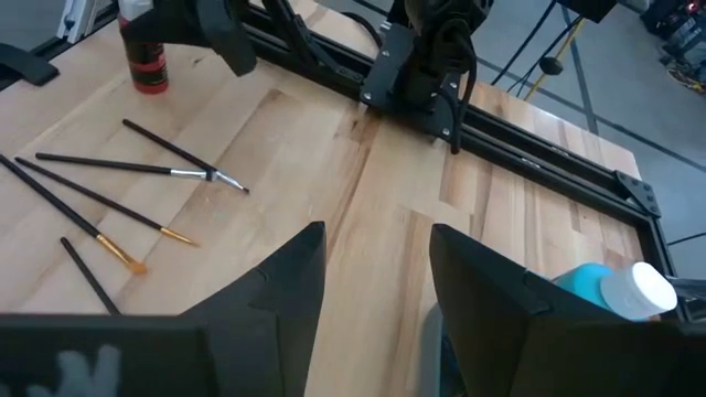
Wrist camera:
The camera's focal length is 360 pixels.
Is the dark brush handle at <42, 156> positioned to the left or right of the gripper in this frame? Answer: Left
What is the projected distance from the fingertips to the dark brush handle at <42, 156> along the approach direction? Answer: ~19.5 cm
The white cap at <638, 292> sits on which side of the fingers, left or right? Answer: Right
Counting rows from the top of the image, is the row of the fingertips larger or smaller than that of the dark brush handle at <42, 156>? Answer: Larger
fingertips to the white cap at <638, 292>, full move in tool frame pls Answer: 14.4 cm to the right / 5.8 cm down / 6.5 cm forward
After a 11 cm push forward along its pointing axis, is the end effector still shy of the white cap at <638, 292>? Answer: No
